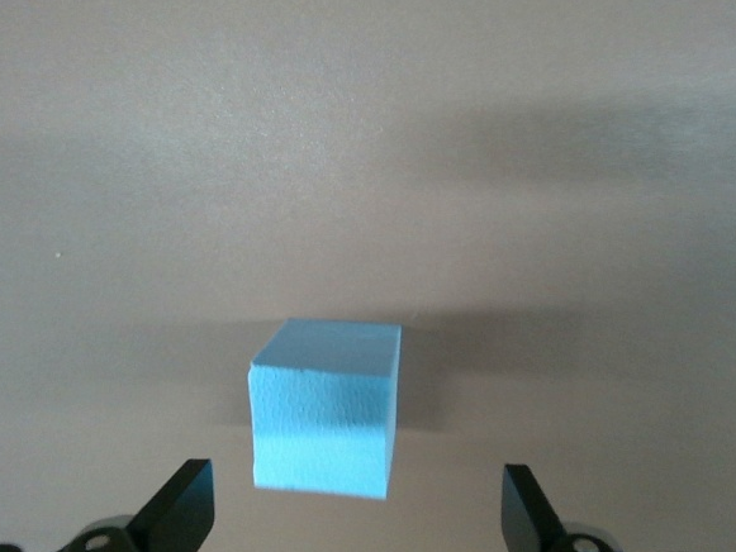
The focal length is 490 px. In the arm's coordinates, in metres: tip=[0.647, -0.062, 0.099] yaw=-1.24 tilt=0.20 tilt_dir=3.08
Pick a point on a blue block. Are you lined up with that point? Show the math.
Blue block: pixel (323, 410)
Going straight down, the gripper lands at: (373, 424)
Offset right in the picture: about -0.020 m
Offset up in the picture: about 0.006 m
Picture right, in the arm's axes = (cos(yaw), sin(yaw)) = (cos(-1.24), sin(-1.24)) = (0.325, -0.946)
Picture up, in the arm's axes = (-sin(yaw), cos(yaw)) = (0.946, 0.325)
Move = offset right * picture right + offset up * picture up = -0.020 * (0.325, -0.946) + 0.006 * (0.946, 0.325) = (-0.001, 0.021) m
Goal = tip + move = (0.647, -0.062) + (-0.001, 0.021) = (0.646, -0.041) m
Length of the move = sqrt((-0.001)^2 + 0.021^2) = 0.021 m
Lined up (within 0.02 m)? 0.021 >= 0.02, so no
